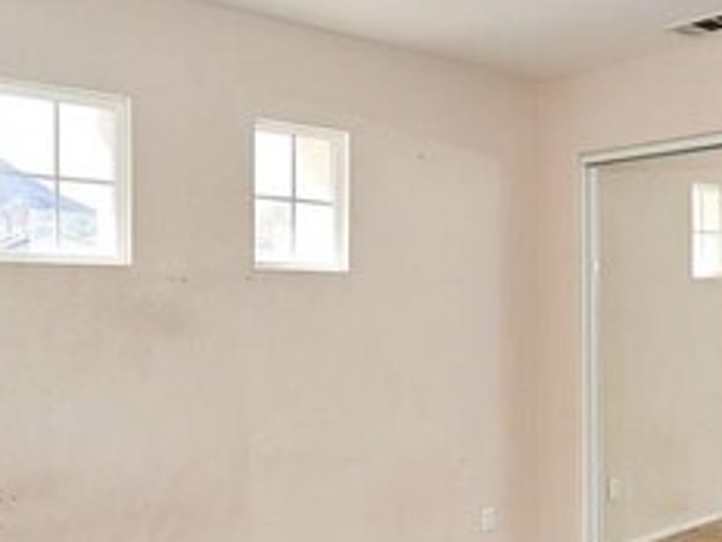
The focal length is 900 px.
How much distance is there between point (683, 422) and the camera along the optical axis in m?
4.11

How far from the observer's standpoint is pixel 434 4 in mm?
3520

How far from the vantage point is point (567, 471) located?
14.5ft

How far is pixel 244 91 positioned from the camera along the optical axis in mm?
3735

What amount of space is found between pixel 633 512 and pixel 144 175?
9.04 ft

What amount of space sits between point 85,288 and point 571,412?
2.36 metres

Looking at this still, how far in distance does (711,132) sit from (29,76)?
2.63 metres

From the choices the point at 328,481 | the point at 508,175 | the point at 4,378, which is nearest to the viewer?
the point at 4,378

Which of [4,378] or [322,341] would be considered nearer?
[4,378]

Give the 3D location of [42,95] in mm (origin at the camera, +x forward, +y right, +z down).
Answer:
(3364, -1043, -580)

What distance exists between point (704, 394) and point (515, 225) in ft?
4.18

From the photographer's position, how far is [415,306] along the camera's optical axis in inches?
164

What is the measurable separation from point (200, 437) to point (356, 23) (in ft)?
5.78

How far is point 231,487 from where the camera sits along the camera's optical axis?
3.63 m

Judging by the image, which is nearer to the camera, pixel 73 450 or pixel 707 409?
pixel 73 450

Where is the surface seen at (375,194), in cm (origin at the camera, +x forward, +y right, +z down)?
(408, 9, -33)

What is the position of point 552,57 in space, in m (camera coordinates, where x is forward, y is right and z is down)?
(4.18, 0.90, -0.98)

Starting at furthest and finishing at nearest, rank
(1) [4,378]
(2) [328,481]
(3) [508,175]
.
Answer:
(3) [508,175] > (2) [328,481] > (1) [4,378]

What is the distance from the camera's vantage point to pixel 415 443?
13.6ft

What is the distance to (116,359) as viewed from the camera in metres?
3.42

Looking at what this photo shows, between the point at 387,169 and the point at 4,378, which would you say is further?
the point at 387,169

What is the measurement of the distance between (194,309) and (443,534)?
1613 mm

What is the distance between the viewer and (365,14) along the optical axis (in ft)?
12.1
